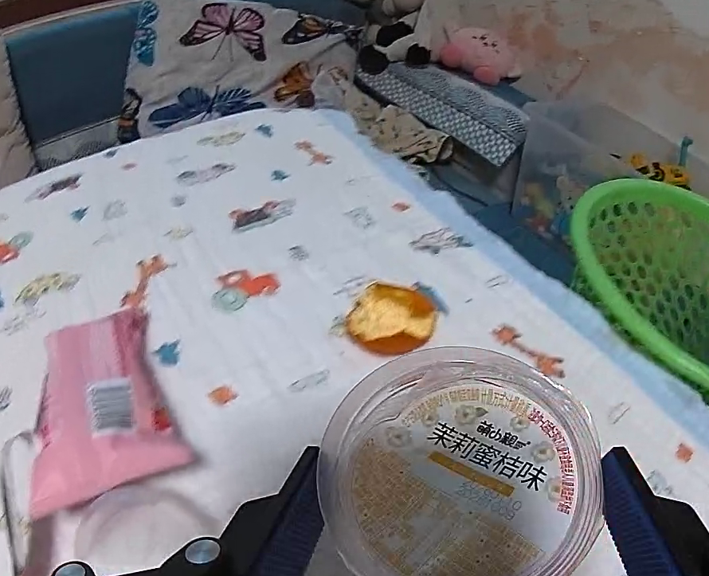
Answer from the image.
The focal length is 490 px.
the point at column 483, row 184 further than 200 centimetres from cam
No.

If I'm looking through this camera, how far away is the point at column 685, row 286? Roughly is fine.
46 centimetres.

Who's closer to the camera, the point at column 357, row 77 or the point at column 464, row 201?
The point at column 464, row 201.

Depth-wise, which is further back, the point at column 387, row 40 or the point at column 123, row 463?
The point at column 387, row 40.

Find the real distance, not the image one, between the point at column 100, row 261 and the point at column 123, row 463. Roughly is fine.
19 centimetres.

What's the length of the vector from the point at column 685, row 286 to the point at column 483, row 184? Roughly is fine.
67 centimetres.

